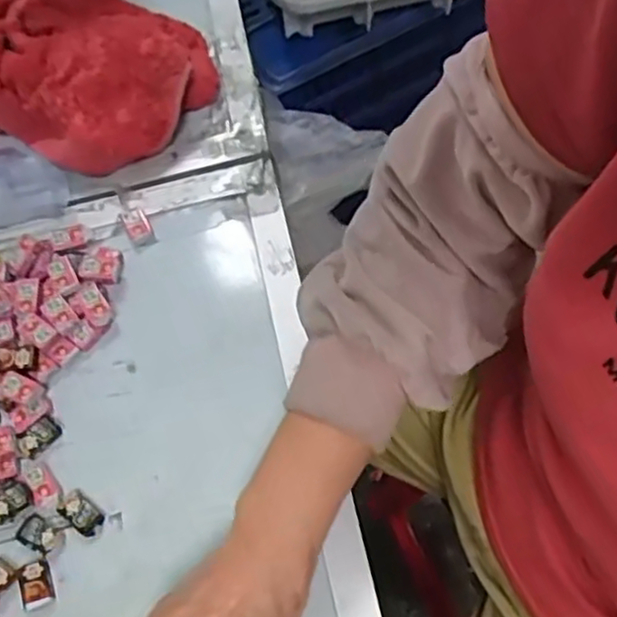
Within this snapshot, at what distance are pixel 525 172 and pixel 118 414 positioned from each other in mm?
290

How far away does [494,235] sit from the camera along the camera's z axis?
1.123ft

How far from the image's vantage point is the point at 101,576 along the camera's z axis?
39.7cm

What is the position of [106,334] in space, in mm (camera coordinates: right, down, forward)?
(-138, 18, 465)

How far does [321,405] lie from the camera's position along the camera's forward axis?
0.351 meters

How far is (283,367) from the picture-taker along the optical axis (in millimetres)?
451

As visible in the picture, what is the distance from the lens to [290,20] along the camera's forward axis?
0.851 metres

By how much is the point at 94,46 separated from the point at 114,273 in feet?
0.571

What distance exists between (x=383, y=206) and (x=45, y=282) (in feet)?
0.838

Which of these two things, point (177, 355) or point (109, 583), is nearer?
point (109, 583)

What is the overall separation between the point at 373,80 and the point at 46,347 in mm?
637

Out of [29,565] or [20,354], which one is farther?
[20,354]

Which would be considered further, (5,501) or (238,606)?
(5,501)

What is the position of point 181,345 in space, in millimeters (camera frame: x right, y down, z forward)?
(-86, 25, 460)

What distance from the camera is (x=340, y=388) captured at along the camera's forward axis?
34.8 centimetres

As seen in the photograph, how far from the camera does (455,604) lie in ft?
3.093

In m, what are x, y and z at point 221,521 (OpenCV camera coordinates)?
(-0.053, 0.130, 0.407)

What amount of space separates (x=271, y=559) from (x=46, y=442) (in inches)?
7.29

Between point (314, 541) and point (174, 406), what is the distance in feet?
0.479

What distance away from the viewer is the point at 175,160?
0.525m

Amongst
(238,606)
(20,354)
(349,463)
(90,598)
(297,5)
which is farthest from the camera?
(297,5)

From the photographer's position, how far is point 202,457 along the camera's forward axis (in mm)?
425

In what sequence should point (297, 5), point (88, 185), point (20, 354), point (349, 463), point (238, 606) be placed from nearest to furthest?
point (238, 606), point (349, 463), point (20, 354), point (88, 185), point (297, 5)
